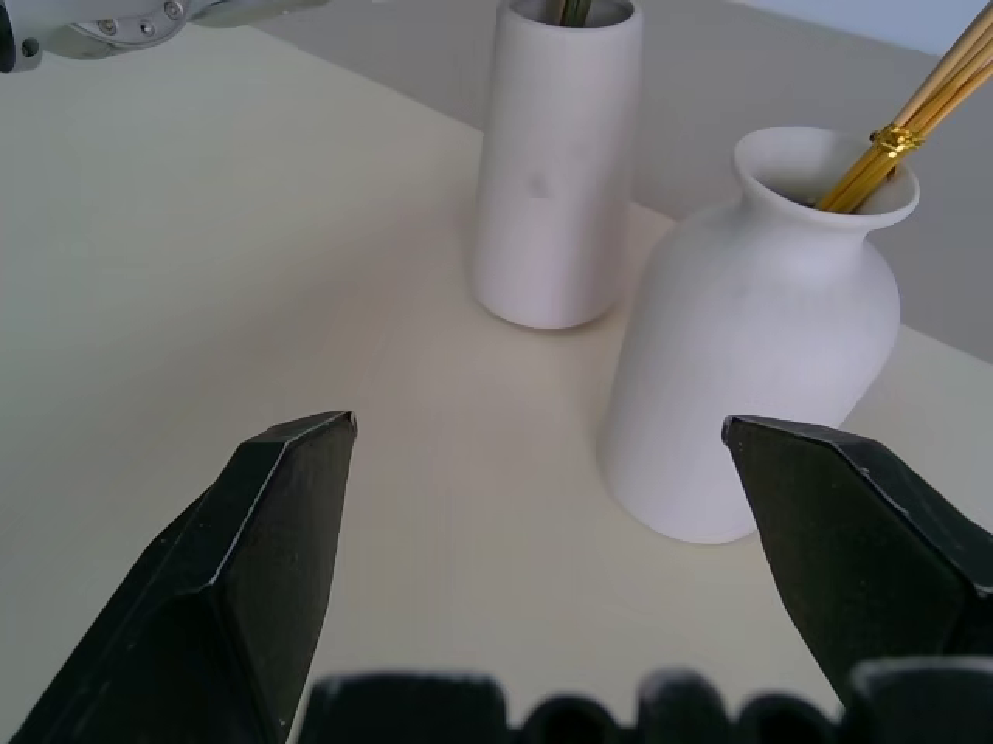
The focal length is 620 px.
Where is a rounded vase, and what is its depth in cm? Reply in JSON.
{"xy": [743, 343], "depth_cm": 17.5}
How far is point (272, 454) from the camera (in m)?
0.074
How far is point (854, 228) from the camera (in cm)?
15.5
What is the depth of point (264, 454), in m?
0.074
